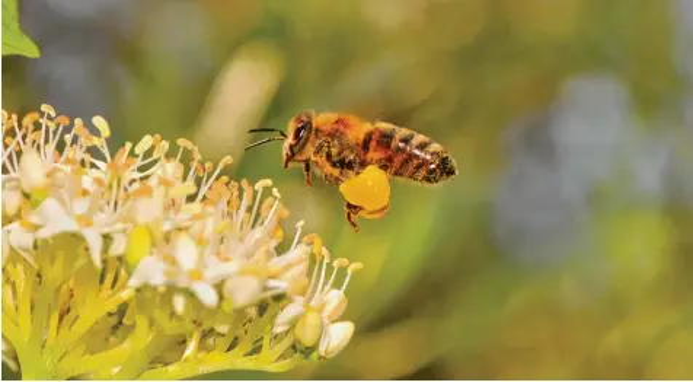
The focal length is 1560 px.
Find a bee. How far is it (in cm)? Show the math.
Location: (360, 152)
Edges: (249, 131), (456, 168)
Size in pixels = sqrt((456 - 249)^2 + (168 - 131)^2) = 210 px
Actual size: about 1.6 cm
Depth = focal length * actual size / size in pixels = 1560 * 1.6 / 210 = 11.9 cm
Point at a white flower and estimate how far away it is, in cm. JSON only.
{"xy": [321, 311], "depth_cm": 10.7}
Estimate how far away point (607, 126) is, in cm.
14.2
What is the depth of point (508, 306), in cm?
14.1
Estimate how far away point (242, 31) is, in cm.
13.6
